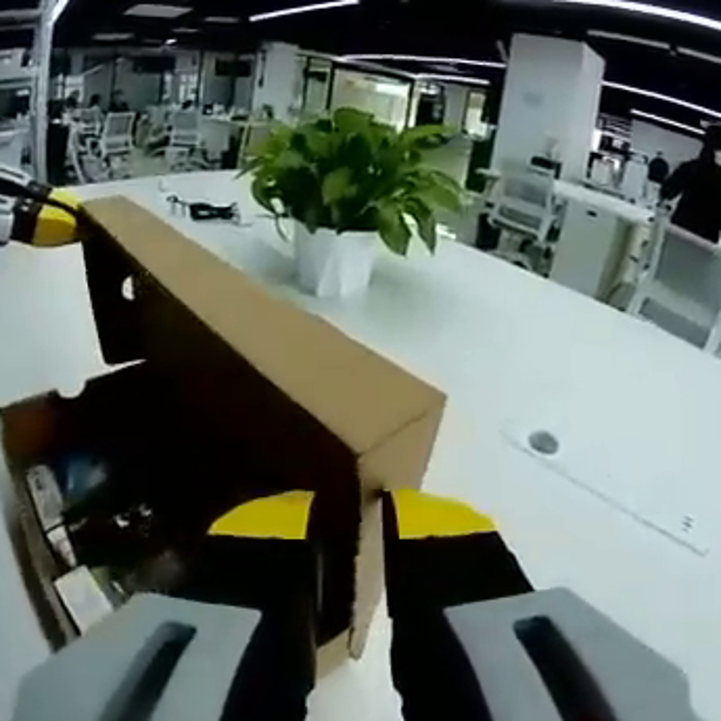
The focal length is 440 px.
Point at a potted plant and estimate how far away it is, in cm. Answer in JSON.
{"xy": [341, 174], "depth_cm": 60.3}
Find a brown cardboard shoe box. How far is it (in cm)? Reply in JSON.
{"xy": [268, 373], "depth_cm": 13.3}
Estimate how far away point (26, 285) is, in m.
0.66
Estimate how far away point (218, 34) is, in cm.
602.7
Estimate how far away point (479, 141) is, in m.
5.65
